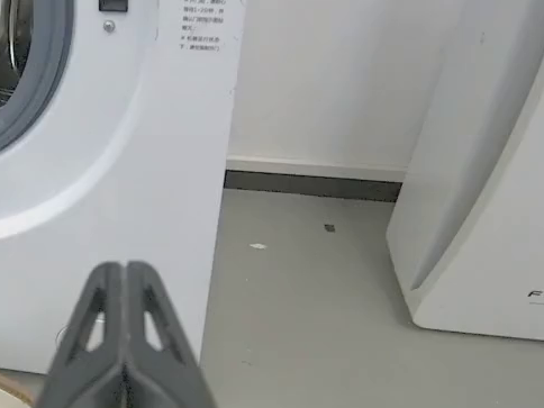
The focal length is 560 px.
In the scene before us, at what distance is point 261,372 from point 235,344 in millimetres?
56

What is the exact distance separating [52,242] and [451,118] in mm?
526

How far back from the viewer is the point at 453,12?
93.1 centimetres

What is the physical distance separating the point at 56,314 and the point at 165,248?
159 millimetres

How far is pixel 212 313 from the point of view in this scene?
0.817 m

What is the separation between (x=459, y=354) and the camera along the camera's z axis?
2.727 feet

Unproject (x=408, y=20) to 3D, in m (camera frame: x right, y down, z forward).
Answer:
(0.194, -0.273, 0.934)

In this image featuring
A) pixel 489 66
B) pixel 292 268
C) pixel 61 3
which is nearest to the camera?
pixel 61 3

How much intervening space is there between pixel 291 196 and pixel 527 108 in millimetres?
513

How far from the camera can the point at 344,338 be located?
2.694 ft

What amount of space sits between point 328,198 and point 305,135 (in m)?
0.147

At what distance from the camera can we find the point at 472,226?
732 millimetres

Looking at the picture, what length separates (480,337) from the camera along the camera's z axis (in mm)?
864

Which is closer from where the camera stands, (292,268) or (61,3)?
(61,3)

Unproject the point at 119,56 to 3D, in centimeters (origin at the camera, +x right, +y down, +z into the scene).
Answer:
(-11.9, -11.8, 43.2)

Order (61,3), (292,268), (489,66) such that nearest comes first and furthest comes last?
1. (61,3)
2. (489,66)
3. (292,268)

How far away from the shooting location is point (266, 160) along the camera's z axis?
1058 millimetres

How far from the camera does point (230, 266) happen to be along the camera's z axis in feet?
2.992

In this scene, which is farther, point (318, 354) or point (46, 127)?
point (318, 354)

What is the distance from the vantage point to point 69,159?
478 millimetres

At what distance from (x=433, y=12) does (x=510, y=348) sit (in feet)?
1.624

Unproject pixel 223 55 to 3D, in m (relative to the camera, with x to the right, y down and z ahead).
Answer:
(-0.037, -0.109, 0.420)

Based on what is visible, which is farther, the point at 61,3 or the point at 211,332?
the point at 211,332
